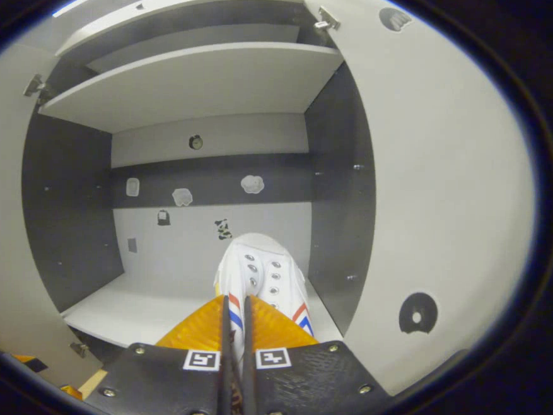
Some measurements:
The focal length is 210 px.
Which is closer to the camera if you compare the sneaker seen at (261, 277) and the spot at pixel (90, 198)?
The sneaker seen at (261, 277)
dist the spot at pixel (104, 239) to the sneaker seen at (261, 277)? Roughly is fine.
44 cm
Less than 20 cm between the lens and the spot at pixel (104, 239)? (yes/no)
No
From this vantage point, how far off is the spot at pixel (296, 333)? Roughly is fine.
8 cm
